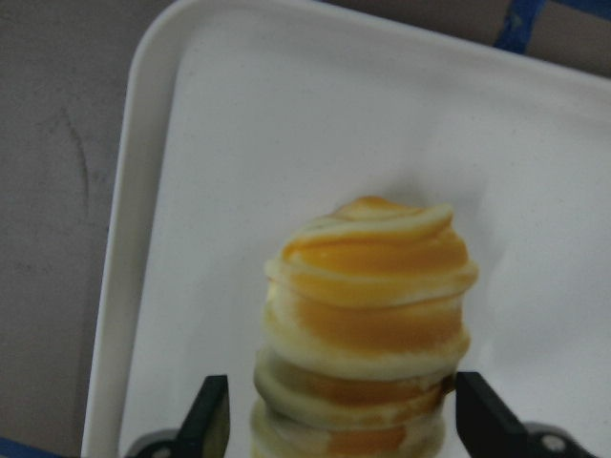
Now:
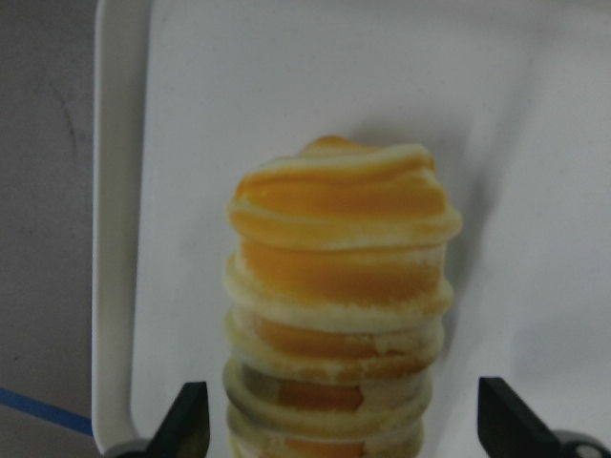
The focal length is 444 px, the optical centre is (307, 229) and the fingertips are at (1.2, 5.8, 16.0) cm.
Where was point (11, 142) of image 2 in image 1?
[19, 178]
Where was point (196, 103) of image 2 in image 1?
[217, 153]
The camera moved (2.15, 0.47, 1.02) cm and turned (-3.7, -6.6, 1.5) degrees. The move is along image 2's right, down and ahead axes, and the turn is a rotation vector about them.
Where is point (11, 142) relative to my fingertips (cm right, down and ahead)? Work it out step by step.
In image 1: (19, 178)
Lens distortion: small
Without the rotation = (19, 178) rotated by (3.7, 6.6, -1.5) degrees = (83, 159)
Parallax in x = 83 − 11 = 72 px
Pixels from centre = 83 − 307 = -224 px
Depth = (focal length × move right − pixels from centre × move ahead) ÷ parallax = (444 × 2.15 − (-224) × 1.02) ÷ 72 = (954.6 − (-228.48)) ÷ 72 = 1183.08 ÷ 72 = 16.4 cm
Right of the camera = (x − centre x) × depth ÷ focal length = (11 − 307) × 16.4 ÷ 444 = -10.9 cm
Down from the camera = (y − centre y) × depth ÷ focal length = (142 − 229) × 16.4 ÷ 444 = -3.2 cm
Offset = (right, down, depth) − fingertips = (-10.9, -3.2, 16.4) − (1.2, 5.8, 16.0) = (-12.1, -9.0, 0.4) cm
Would closing now pinch that exact spot? no
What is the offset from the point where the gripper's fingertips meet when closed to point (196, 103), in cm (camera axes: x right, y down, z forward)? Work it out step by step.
In image 1: (217, 153)
Lens distortion: small
Without the rotation = (217, 153) rotated by (3.7, 6.6, -1.5) degrees = (266, 126)
Parallax in x = 266 − 196 = 70 px
Pixels from centre = 266 − 307 = -41 px
Depth = (focal length × move right − pixels from centre × move ahead) ÷ parallax = (444 × 2.15 − (-41) × 1.02) ÷ 70 = (954.6 − (-41.82)) ÷ 70 = 996.42 ÷ 70 = 14.2 cm
Right of the camera = (x − centre x) × depth ÷ focal length = (196 − 307) × 14.2 ÷ 444 = -3.5 cm
Down from the camera = (y − centre y) × depth ÷ focal length = (103 − 229) × 14.2 ÷ 444 = -4.0 cm
Offset = (right, down, depth) − fingertips = (-3.5, -4.0, 14.2) − (1.2, 5.8, 16.0) = (-4.7, -9.8, -1.8) cm
Would closing now pinch that exact spot? no
